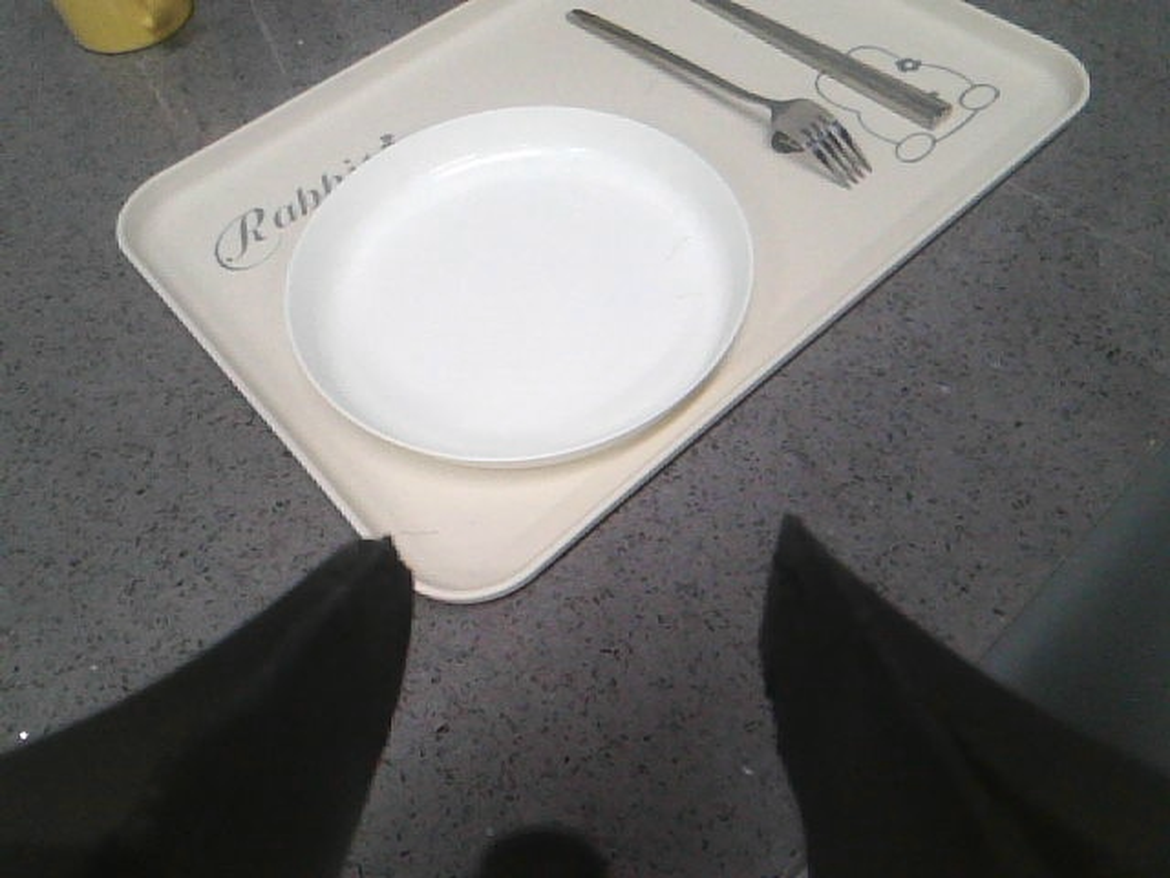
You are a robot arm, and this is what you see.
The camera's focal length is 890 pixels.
### What's the depth to the tray in cm?
40.2cm.

### Could you estimate how far the fork is from the camera in cm?
40.9cm.

### Could you tell me the width of the plate in cm?
18.1cm.

